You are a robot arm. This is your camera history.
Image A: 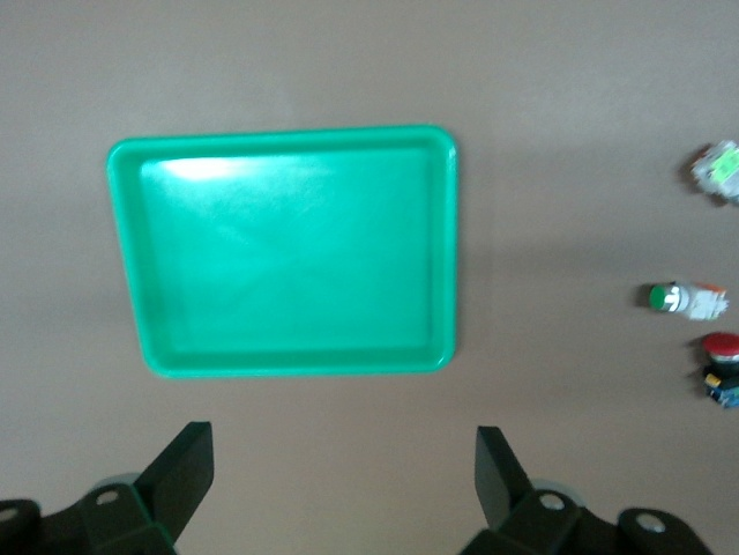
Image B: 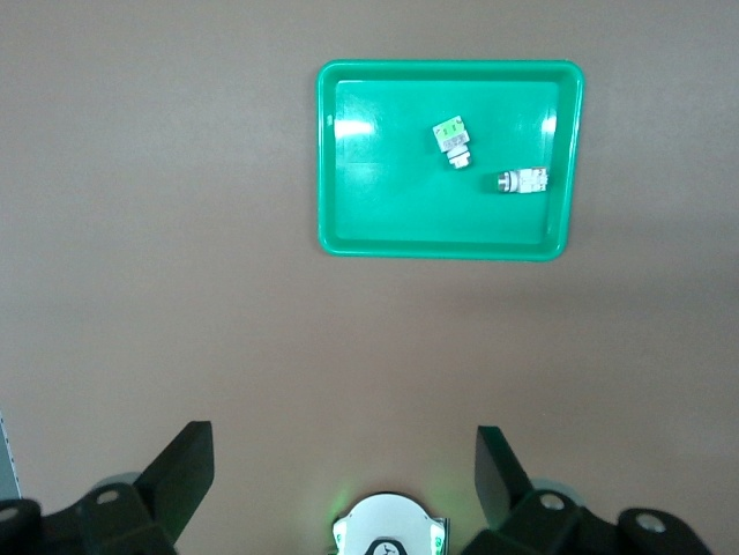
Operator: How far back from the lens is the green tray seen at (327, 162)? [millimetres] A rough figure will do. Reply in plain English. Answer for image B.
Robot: Around 605 millimeters.
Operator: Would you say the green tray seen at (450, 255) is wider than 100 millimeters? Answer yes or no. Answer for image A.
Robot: Yes.
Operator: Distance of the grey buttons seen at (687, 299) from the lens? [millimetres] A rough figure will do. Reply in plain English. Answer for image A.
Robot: Around 454 millimeters.
